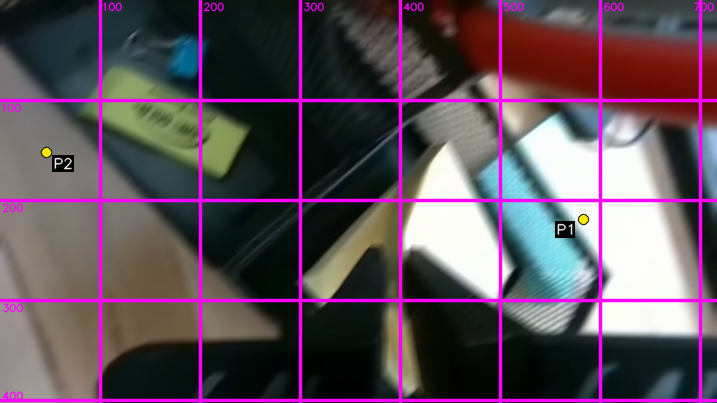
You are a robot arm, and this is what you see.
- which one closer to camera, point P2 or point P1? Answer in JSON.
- {"value": "point P2"}
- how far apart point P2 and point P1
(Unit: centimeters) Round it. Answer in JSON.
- {"value_cm": 26}
